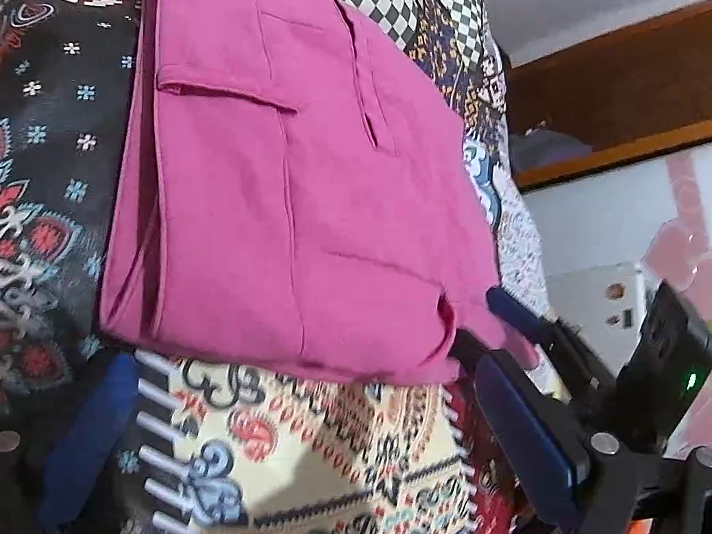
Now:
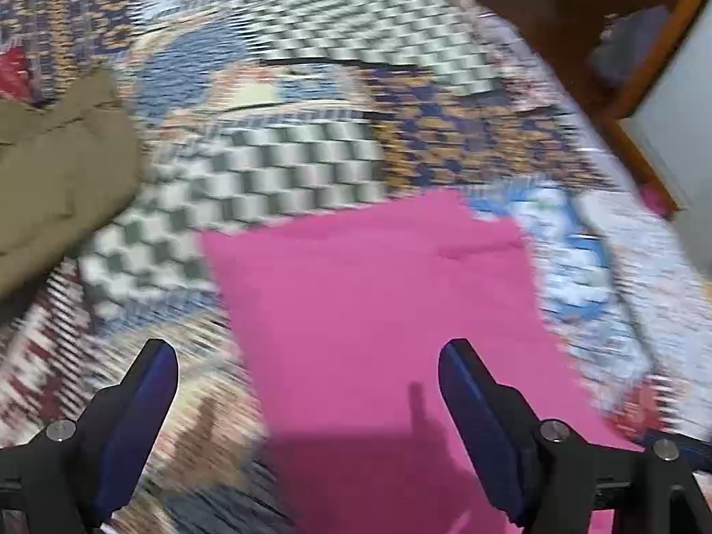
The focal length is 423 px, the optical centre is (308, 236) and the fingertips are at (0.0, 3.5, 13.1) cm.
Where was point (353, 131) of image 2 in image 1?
[412, 6]
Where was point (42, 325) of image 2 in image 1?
out of view
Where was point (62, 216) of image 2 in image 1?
out of view
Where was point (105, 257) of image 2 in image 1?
out of view
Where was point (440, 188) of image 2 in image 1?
[431, 84]
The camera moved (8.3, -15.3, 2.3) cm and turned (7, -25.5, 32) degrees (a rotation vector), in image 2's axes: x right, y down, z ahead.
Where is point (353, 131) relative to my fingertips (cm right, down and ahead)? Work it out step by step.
Same point in image 1: (412, 6)
Lens distortion: too large to triangulate
Estimated depth ≈ 28.3 cm
Right of the camera ≈ 3.1 cm
Down from the camera ≈ -7.2 cm
Offset = (right, down, depth) - fingertips = (3.1, -7.2, 28.3) - (0.0, 3.5, 13.1) = (3.1, -10.7, 15.2) cm
Between the fingers? no
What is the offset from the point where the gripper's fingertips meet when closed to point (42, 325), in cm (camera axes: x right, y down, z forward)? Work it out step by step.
Same point in image 1: out of view, so can't triangulate
Estimated depth ≈ 21.3 cm
Right of the camera ≈ -16.0 cm
Down from the camera ≈ 5.4 cm
Offset = (right, down, depth) - fingertips = (-16.0, 5.4, 21.3) - (0.0, 3.5, 13.1) = (-16.0, 1.9, 8.2) cm
Between the fingers? no
